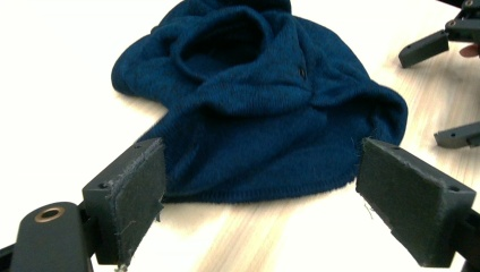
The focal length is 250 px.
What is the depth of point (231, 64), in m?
0.21
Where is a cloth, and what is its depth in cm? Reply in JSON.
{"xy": [255, 102], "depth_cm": 16.4}
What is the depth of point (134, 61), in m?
0.21
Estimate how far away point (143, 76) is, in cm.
20.4
